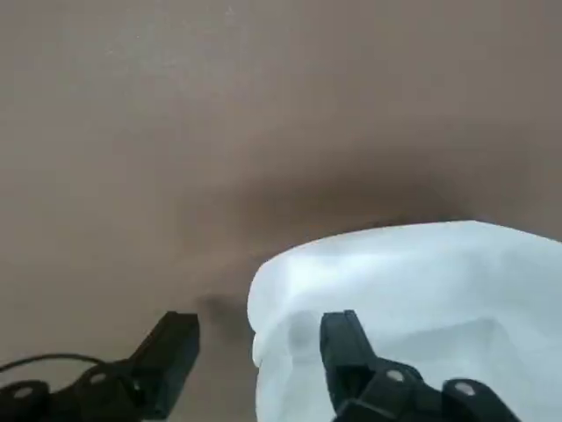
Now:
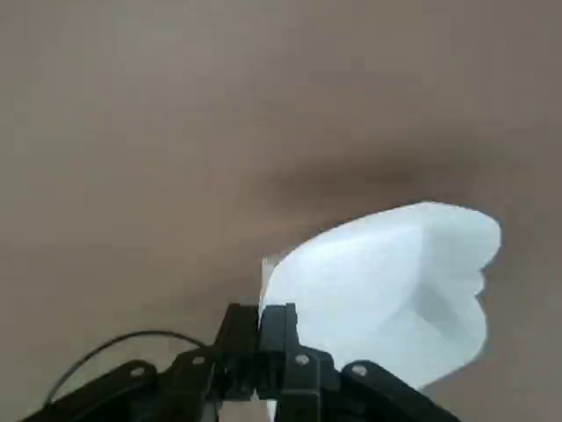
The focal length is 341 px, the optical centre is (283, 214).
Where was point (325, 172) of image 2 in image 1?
[333, 206]
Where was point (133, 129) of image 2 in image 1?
[83, 159]
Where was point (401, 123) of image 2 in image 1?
[428, 141]
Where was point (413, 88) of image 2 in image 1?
[441, 97]
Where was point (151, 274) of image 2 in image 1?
[112, 343]
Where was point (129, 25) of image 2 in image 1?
[74, 26]
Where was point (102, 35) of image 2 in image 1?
[38, 38]
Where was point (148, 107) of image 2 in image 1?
[103, 130]
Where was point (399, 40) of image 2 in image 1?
[423, 38]
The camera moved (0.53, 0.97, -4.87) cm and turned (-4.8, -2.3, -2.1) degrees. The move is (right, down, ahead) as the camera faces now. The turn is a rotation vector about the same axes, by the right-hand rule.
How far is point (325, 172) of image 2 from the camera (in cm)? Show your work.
Same point in image 1: (333, 206)
Lens distortion: small
Without the rotation = (333, 206) rotated by (4.8, 2.3, 2.1) degrees = (348, 179)
Shift in x = 348 - 325 = 23 px
Pixels from centre = 348 - 283 = 65 px
Depth = (focal length * move right - pixels from centre * move ahead) / shift = (341 * 0.53 - 65 * (-4.87)) / 23 = (180.73 - (-316.55)) / 23 = 497.28 / 23 = 21.6 cm
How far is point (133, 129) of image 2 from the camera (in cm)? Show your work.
Same point in image 1: (83, 159)
Lens distortion: small
Without the rotation = (83, 159) rotated by (4.8, 2.3, 2.1) degrees = (100, 124)
Shift in x = 100 - 133 = -33 px
Pixels from centre = 100 - 283 = -183 px
Depth = (focal length * move right - pixels from centre * move ahead) / shift = (341 * 0.53 - (-183) * (-4.87)) / (-33) = (180.73 - 891.21) / (-33) = -710.48 / (-33) = 21.5 cm
